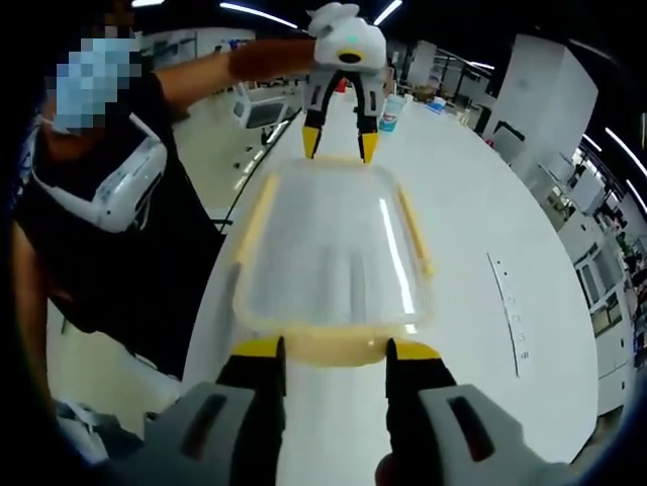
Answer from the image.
Pixel 355,162 is how far from the camera? A rough figure will do. approx. 0.25 metres
please estimate depth for pixel 432,319
A rough figure will do. approx. 0.31 metres
Tell me the distance from the viewpoint to pixel 307,103. A rough figure will do. approx. 0.21 metres
Which is further into the scene, pixel 287,138 or pixel 236,134? pixel 236,134
Is it pixel 222,180 or pixel 211,150 that's farther from the camera? pixel 211,150
What's the straight distance from pixel 432,319 over to pixel 222,180? A rough figure will do. approx. 1.90 metres
Please estimate how far pixel 355,162 lies from pixel 307,103. A rough figure will do. approx. 0.10 metres
